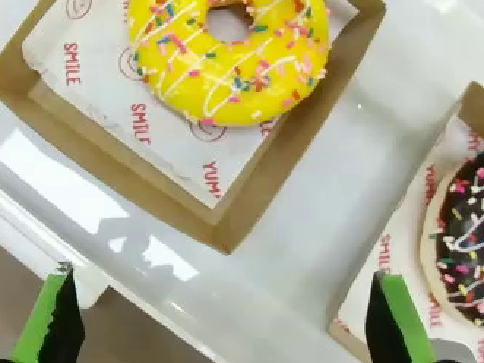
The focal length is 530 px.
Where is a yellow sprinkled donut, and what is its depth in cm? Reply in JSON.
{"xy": [244, 82], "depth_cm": 22.2}
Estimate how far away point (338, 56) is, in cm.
24.6
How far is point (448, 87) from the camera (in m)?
0.270
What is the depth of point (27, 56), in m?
0.229
